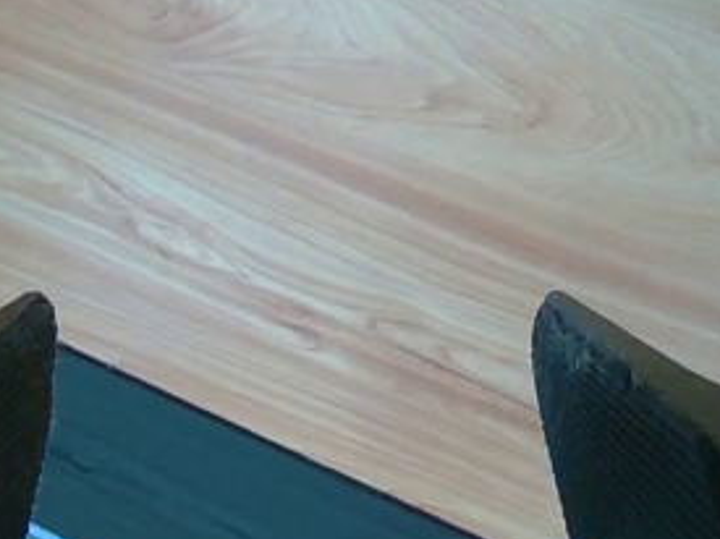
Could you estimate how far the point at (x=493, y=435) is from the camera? In this image, the depth of the point at (x=493, y=435) is roughly 33.7 centimeters.
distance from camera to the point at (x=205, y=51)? The point at (x=205, y=51) has a depth from the camera of 29.7 centimeters.
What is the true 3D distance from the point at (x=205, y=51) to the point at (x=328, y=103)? The straight-line distance between the point at (x=205, y=51) and the point at (x=328, y=103) is 4.1 centimeters.
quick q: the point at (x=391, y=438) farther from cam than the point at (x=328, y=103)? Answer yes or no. Yes.
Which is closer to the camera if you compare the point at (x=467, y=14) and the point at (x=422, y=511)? Of the point at (x=467, y=14) and the point at (x=422, y=511), the one in front from the camera's view is the point at (x=467, y=14).
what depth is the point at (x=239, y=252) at The camera sees the point at (x=239, y=252) at a depth of 33.7 centimeters.
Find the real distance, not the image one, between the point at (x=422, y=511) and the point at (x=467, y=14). The distance separating the point at (x=422, y=511) and the point at (x=467, y=14) is roughly 18.9 centimeters.
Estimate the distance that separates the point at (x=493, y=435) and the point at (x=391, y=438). The actual distance between the point at (x=493, y=435) and the point at (x=391, y=438) is close to 3.9 centimeters.
